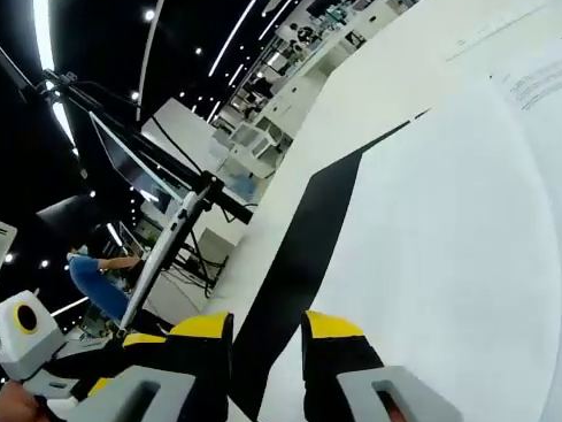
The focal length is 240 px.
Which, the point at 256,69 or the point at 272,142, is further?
the point at 256,69

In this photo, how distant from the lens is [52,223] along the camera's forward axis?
97.8cm

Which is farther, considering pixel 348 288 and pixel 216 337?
pixel 348 288

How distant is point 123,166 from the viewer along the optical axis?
1.437 feet

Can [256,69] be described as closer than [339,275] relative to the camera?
No

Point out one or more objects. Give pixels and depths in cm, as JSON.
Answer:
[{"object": "black cover", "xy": [299, 239], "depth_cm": 28.9}]

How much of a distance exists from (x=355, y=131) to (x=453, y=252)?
0.270 metres

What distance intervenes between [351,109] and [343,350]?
43.4cm

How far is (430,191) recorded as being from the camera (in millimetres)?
155

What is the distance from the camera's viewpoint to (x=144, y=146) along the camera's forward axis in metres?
0.480

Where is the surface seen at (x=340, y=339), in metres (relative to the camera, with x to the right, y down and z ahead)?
(0.023, 0.048, 0.080)

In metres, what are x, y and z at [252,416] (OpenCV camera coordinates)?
(-0.019, 0.170, 0.146)

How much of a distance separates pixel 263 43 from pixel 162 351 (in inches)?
242.01

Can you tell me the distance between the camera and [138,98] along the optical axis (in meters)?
3.195

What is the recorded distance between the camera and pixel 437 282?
112mm

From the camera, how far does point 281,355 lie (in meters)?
0.177

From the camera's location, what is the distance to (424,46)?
29.5 centimetres

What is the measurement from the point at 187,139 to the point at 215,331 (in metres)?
4.683
